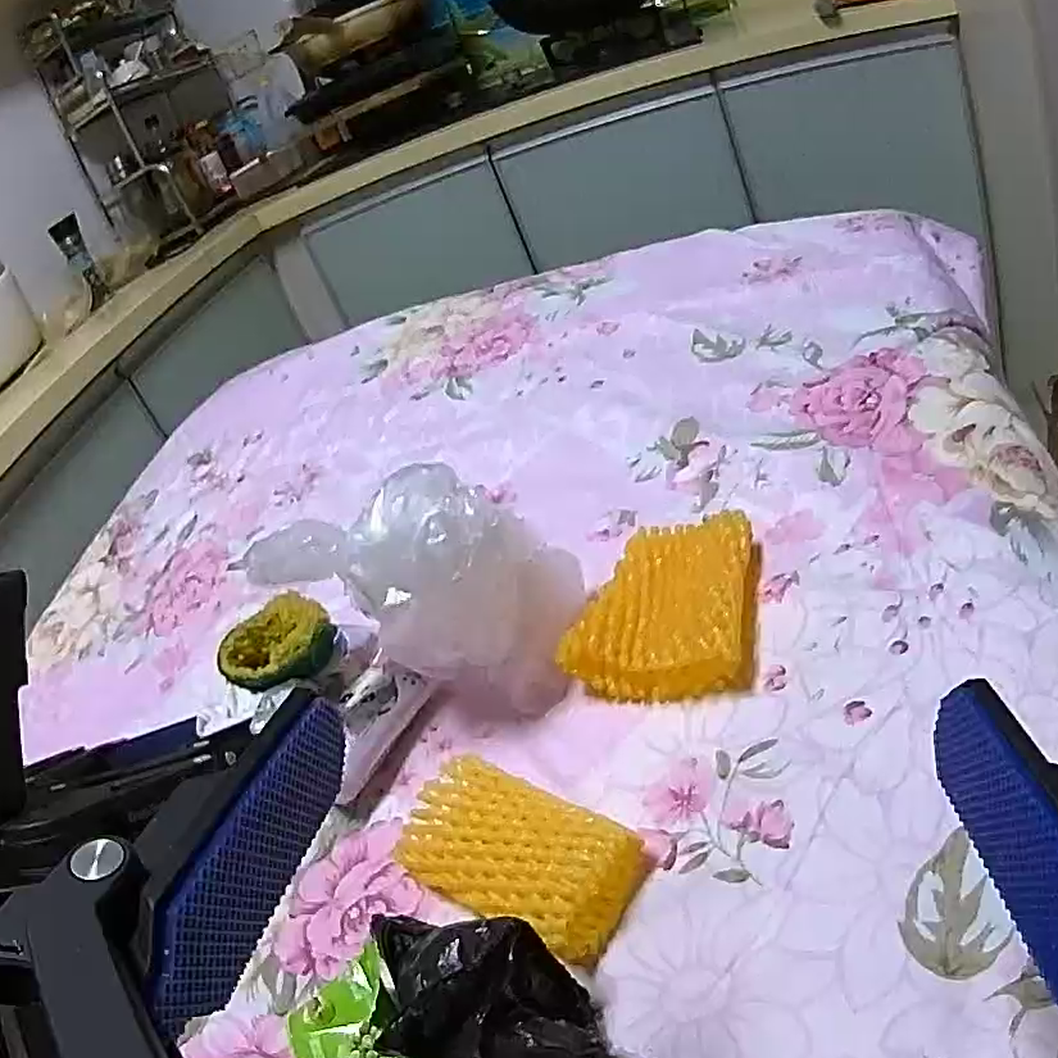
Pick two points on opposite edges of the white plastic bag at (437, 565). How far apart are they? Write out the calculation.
True span ≈ 6.5 cm
Edge pixels: (385, 656), (481, 492)
Span in the image = √((481 − 385)² + (656 − 492)²) = 190 px
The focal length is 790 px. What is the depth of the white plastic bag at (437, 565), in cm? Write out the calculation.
Depth = focal length × true span ÷ span in the image = 790 × 6.5 ÷ 190 = 27.0 cm
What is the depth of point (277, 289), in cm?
124.8
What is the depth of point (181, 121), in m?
1.351
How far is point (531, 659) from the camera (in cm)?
27.4
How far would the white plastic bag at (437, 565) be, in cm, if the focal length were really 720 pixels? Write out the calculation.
Depth = focal length × true span ÷ span in the image = 720 × 6.5 ÷ 190 = 24.6 cm
